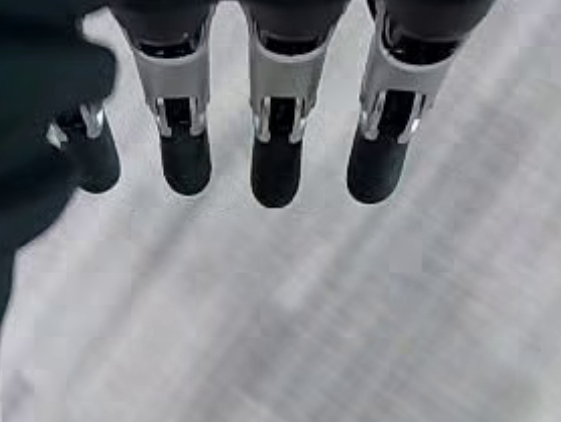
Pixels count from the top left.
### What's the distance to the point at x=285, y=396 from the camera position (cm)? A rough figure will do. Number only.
55

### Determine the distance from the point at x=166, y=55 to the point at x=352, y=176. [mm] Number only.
68

